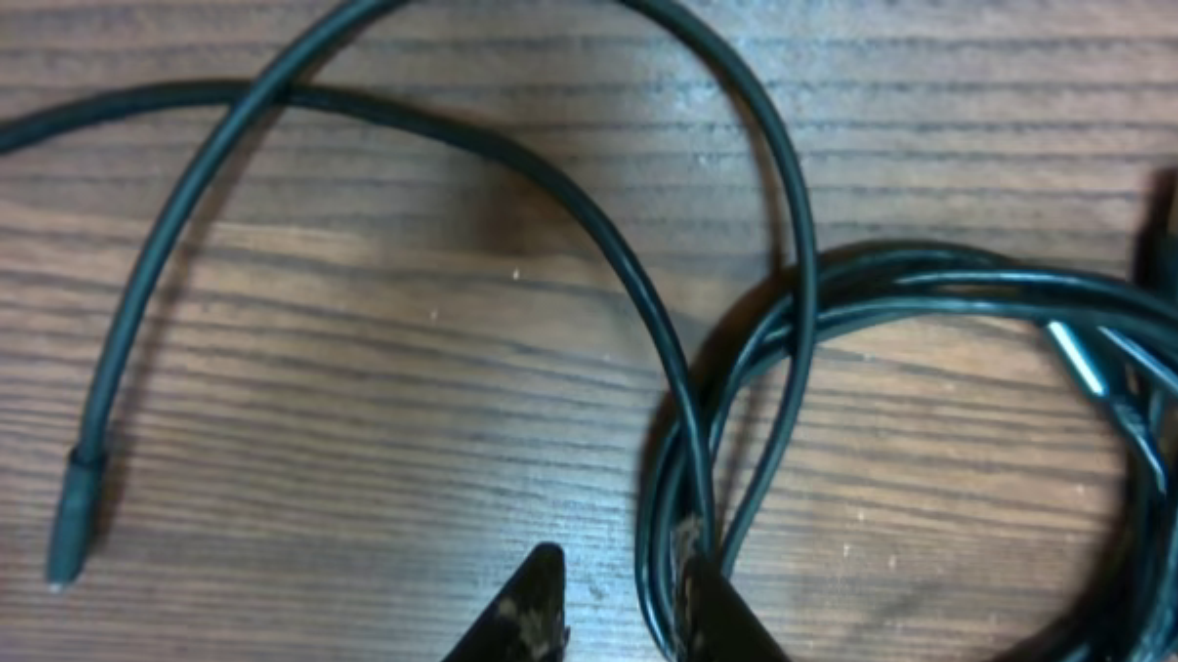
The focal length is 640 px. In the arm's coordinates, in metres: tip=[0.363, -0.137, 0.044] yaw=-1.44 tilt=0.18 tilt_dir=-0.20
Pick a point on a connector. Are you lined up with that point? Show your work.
Connector: at (84, 471)
Where the gripper would land: (610, 439)
Offset right in the picture ≈ -0.106 m
Offset up in the picture ≈ 0.000 m
Picture right, in the arm's axes = (cos(yaw), sin(yaw)) = (cos(-1.44), sin(-1.44)) = (0.130, -0.991)
Picture up, in the arm's axes = (-sin(yaw), cos(yaw)) = (0.991, 0.130)
Move = offset right * picture right + offset up * picture up = -0.106 * (0.130, -0.991) + 0.000 * (0.991, 0.130) = (-0.014, 0.105) m
Target = tip + move = (0.363, -0.137) + (-0.014, 0.105) = (0.349, -0.032) m
Distance to move = sqrt((-0.014)^2 + 0.105^2) = 0.106 m
Lined up (within 0.02 m)? 0.106 >= 0.02, so no
